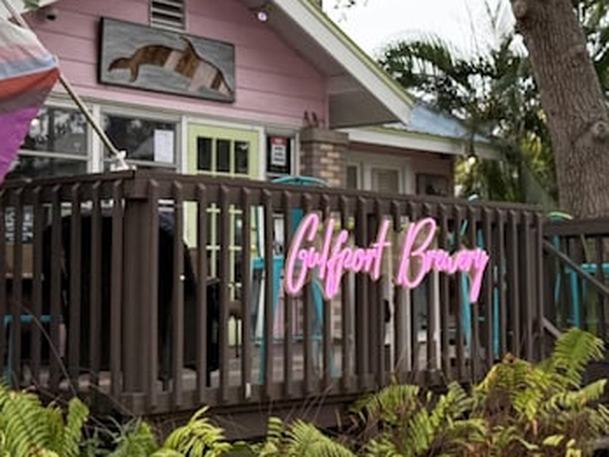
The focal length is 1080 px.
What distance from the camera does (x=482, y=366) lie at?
7182mm

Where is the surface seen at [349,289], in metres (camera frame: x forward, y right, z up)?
(6.40, 0.26, -0.36)

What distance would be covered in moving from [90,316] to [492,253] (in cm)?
305

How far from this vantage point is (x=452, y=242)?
7.16 meters

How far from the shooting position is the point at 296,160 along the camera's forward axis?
1095cm

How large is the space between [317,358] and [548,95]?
6.06 metres

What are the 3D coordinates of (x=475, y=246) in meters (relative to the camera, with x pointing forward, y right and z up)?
(7.21, 1.13, -0.11)

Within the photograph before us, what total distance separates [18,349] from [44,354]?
1.53 feet

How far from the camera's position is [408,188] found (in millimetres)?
15594

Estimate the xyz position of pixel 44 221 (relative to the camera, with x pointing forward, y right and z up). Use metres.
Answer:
(5.71, -1.39, 0.04)

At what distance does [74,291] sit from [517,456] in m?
2.76

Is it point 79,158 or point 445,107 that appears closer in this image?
point 79,158

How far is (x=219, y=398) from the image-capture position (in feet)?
18.3

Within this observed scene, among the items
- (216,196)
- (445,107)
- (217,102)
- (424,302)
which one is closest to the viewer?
(216,196)

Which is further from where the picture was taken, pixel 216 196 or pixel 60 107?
pixel 60 107

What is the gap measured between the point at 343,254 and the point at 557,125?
272 inches

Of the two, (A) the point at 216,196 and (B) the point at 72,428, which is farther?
(A) the point at 216,196

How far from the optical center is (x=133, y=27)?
30.8 feet

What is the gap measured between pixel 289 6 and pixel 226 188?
16.4ft

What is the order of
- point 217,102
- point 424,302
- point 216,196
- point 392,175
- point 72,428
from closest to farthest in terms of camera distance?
point 72,428 < point 216,196 < point 424,302 < point 217,102 < point 392,175

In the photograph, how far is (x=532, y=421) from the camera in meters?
6.51

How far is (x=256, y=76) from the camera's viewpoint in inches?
412

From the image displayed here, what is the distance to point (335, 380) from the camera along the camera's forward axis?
625 centimetres
